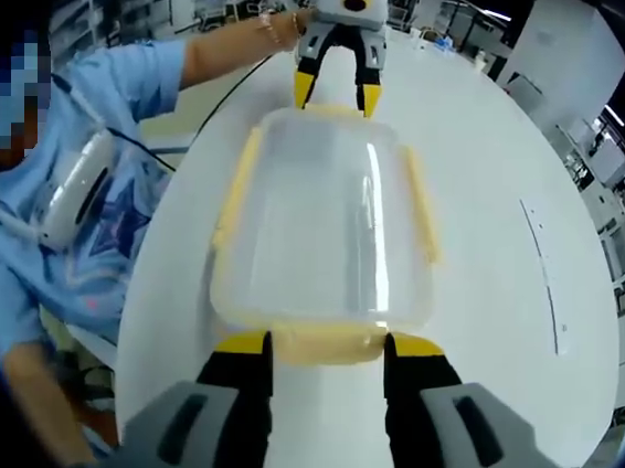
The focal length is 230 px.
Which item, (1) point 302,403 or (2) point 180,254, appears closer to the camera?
(1) point 302,403

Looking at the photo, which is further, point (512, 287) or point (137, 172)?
point (137, 172)

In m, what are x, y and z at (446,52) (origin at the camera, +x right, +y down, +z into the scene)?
(0.874, -1.232, 1.003)

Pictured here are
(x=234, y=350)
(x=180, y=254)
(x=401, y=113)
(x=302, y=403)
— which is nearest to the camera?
(x=234, y=350)

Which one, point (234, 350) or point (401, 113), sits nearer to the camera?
point (234, 350)

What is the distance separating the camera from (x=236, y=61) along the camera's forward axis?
29.3cm

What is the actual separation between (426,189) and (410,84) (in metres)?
0.398

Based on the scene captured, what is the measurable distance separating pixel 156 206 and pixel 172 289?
19.2 centimetres

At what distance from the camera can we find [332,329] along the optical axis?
4.77 inches

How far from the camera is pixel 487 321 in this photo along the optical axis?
0.644 ft

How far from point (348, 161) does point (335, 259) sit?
116 millimetres

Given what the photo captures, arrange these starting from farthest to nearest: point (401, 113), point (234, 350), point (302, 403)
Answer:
point (401, 113) → point (302, 403) → point (234, 350)

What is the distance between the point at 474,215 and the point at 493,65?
397.8cm

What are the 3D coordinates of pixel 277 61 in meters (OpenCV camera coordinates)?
(-0.097, -0.438, 0.468)

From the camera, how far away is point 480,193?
297 mm

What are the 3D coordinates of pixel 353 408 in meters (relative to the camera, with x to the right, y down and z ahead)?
(0.032, 0.148, 0.153)

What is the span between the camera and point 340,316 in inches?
7.43

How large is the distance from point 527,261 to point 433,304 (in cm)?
21.3

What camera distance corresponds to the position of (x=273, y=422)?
142 mm

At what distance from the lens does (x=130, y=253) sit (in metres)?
0.268

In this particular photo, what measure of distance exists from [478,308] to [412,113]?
376 mm

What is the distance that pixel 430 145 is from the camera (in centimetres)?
33.8

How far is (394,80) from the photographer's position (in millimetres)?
476
